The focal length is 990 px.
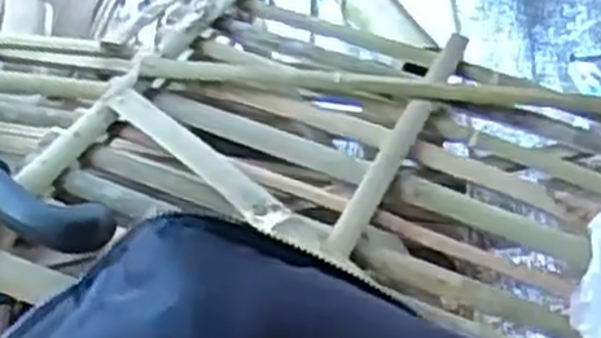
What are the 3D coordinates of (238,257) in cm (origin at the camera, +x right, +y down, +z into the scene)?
(-2.9, 4.1, 47.0)

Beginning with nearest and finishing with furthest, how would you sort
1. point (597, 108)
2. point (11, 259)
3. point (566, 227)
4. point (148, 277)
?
1. point (148, 277)
2. point (11, 259)
3. point (566, 227)
4. point (597, 108)

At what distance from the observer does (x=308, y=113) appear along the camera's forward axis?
909 mm

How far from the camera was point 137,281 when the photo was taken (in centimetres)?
45.7

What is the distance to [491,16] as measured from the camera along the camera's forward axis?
1.16m

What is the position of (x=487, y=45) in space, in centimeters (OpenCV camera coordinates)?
(21.3, -14.0, 111.1)

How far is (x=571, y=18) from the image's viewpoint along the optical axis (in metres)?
1.15

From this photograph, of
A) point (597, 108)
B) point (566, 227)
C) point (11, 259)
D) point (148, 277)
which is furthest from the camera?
point (597, 108)

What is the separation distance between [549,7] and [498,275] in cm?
48.7

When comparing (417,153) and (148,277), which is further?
(417,153)

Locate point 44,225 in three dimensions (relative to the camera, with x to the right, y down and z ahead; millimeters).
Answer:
(-182, 40, 715)

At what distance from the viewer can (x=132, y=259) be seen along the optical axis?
1.552ft

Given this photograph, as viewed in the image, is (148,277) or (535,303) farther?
(535,303)

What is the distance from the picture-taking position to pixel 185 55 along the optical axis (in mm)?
936

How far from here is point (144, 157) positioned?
838 mm

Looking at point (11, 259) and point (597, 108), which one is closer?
point (11, 259)

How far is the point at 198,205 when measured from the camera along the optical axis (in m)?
0.81

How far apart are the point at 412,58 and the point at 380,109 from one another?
9.5 centimetres

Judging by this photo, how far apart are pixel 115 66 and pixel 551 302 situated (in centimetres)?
47.2

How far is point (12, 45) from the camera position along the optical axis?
0.96 meters

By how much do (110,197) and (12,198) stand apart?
0.305 ft

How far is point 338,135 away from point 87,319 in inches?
18.52

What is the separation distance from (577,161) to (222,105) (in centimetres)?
33.4
